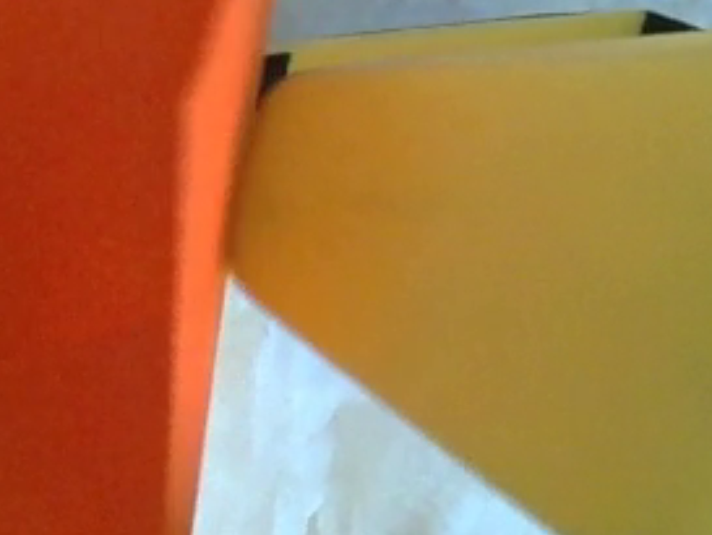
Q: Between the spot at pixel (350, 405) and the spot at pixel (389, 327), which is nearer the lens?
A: The spot at pixel (389, 327) is in front.
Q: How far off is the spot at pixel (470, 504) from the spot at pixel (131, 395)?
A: Around 144 millimetres, point to point.
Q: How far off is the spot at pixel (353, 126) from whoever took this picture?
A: About 65 millimetres.
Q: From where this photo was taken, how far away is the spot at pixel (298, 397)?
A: Approximately 161 millimetres.
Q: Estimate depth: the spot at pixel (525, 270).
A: The depth is 61 millimetres.
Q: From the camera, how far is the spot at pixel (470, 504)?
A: Looks like 236 millimetres.
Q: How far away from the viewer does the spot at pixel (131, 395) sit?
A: Close to 107 millimetres.
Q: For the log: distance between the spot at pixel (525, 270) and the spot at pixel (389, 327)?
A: Estimated: 9 millimetres.
